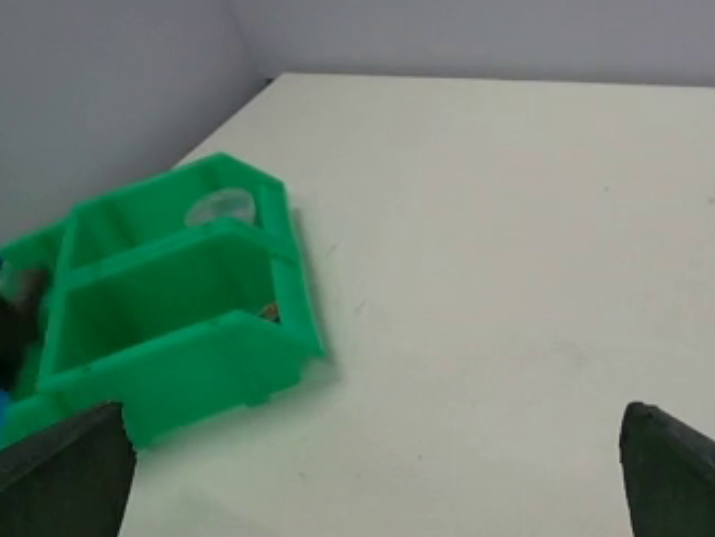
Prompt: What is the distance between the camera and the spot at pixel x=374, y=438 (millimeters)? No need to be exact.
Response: 530 millimeters

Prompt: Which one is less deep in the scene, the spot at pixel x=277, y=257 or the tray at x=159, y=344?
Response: the tray at x=159, y=344

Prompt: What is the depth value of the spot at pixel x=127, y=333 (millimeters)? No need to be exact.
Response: 669 millimeters

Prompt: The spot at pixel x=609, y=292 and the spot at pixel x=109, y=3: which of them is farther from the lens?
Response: the spot at pixel x=109, y=3

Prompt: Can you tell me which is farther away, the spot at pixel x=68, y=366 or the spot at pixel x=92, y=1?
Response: the spot at pixel x=92, y=1

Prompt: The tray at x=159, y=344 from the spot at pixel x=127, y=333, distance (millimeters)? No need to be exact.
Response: 128 millimeters

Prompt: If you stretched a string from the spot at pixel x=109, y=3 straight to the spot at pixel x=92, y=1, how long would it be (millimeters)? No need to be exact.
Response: 20 millimeters

